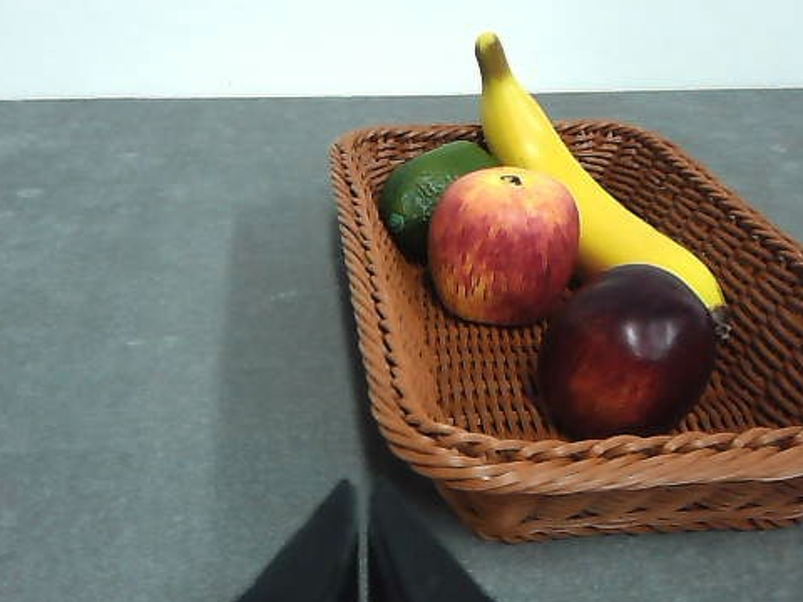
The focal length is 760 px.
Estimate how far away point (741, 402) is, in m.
0.321
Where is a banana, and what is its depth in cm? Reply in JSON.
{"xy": [616, 238], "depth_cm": 36.1}
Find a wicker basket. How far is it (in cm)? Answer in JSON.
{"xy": [783, 433], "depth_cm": 22.5}
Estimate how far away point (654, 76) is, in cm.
74.6
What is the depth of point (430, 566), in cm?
9.2
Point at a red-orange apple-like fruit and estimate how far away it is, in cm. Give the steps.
Pixel: (506, 221)
Opposite edges: (492, 322), (512, 168)
Size in the image = √((512 − 492)² + (322 − 168)²) = 155 px
Real size ≈ 7.1 cm
Distance from the camera = focal length × real size / size in the image = 760 × 7.1 / 155 = 34.8 cm
